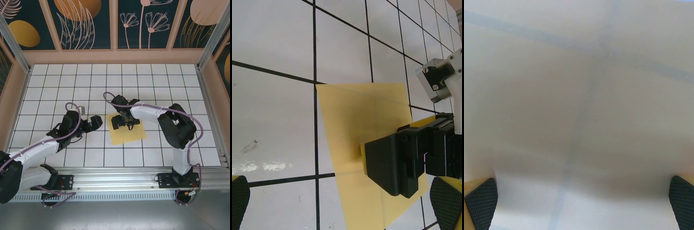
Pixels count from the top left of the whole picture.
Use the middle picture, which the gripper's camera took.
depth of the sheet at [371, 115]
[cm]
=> roughly 26.3 centimeters
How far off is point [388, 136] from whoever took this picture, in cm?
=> roughly 17.6 centimeters
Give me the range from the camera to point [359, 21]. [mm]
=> roughly 287 millimeters
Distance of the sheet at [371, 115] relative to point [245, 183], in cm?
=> roughly 19.5 centimeters
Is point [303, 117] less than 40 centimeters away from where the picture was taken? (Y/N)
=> Y
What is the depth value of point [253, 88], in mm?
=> roughly 161 millimeters
